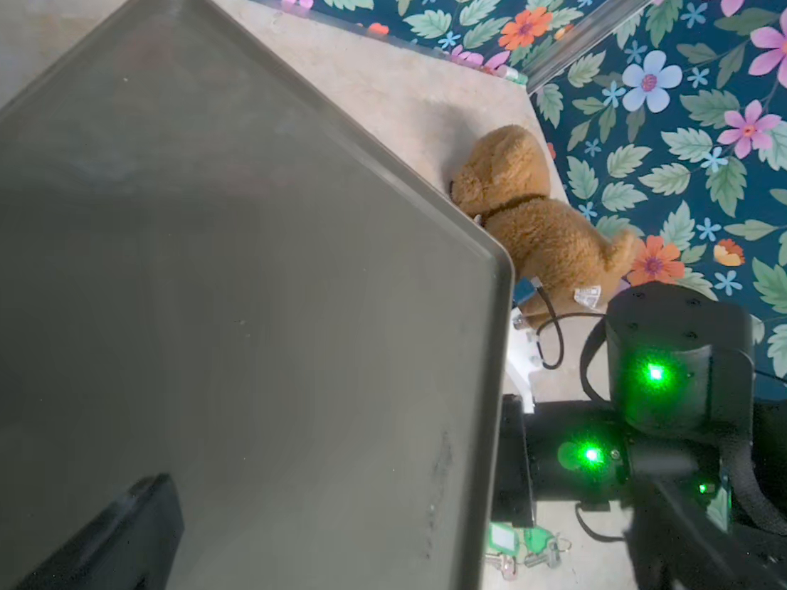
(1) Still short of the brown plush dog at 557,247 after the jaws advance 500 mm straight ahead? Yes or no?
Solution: No.
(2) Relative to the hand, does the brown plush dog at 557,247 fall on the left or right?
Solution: right
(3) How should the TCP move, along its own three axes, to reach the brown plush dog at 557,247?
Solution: Right: 154 mm, down: 150 mm and forward: 373 mm.
